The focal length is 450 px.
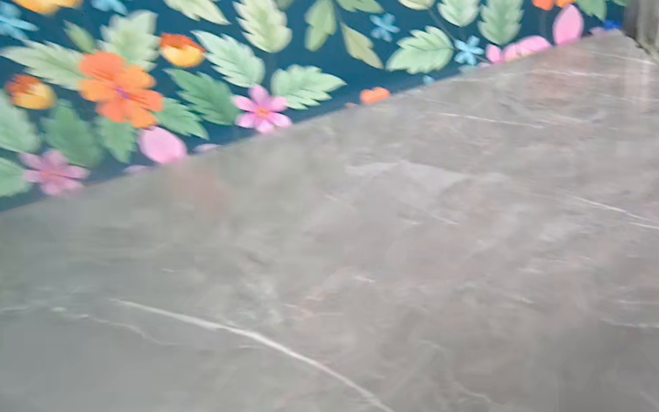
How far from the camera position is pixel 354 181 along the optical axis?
44.2 centimetres

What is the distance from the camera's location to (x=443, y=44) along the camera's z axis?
0.516 metres

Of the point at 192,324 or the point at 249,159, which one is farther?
the point at 249,159

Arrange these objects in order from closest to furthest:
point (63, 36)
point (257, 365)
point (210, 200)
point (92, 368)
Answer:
point (257, 365), point (92, 368), point (210, 200), point (63, 36)

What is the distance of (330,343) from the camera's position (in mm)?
329

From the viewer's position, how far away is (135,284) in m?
0.460

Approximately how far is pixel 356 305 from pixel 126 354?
0.179 meters

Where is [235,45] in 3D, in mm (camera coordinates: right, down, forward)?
(-92, -163, 540)

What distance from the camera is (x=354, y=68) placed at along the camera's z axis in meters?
0.544

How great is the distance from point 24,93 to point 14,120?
0.118ft

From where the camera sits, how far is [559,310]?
26.6cm

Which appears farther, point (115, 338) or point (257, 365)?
point (115, 338)

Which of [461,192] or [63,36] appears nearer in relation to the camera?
[461,192]

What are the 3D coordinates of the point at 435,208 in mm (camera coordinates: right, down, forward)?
(91, 2, 374)

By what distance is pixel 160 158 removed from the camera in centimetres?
63.2

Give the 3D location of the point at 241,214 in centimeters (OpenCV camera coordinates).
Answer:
(-7.5, 0.7, 47.4)

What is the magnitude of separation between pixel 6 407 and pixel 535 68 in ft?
1.721

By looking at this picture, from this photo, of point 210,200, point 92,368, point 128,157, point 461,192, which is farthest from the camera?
point 128,157

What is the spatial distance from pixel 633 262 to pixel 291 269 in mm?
266

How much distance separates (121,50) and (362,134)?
0.257m

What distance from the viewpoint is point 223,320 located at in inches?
15.23

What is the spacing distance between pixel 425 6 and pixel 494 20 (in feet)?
0.273

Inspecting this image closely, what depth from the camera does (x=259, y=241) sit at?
435mm
